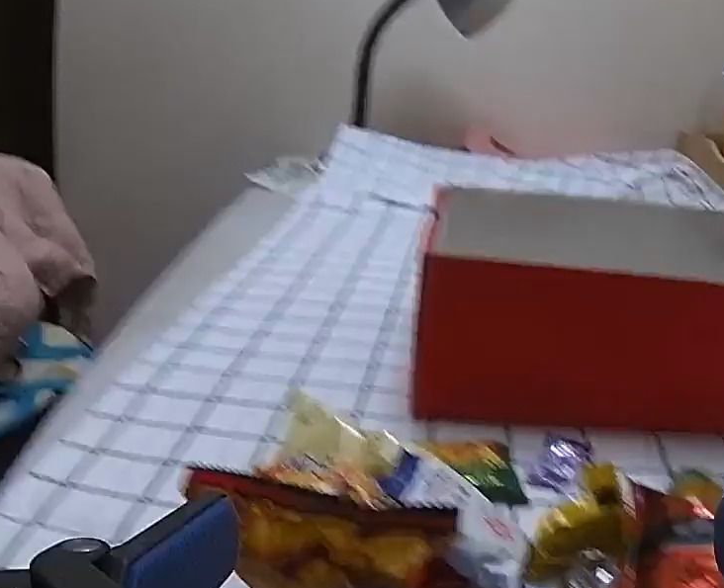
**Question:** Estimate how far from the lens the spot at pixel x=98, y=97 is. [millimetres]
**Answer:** I'd estimate 1389 mm.

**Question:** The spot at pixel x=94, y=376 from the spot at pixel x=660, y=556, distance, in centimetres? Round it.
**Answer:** Straight line: 39 cm.

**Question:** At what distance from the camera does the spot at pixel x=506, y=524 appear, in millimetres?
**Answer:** The spot at pixel x=506, y=524 sits about 309 mm away.

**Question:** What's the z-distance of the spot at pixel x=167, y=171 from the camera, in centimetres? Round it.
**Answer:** Estimated at 143 cm.

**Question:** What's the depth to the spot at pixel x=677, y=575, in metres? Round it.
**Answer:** It's 0.25 m away.

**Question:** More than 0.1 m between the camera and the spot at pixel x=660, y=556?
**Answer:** Yes

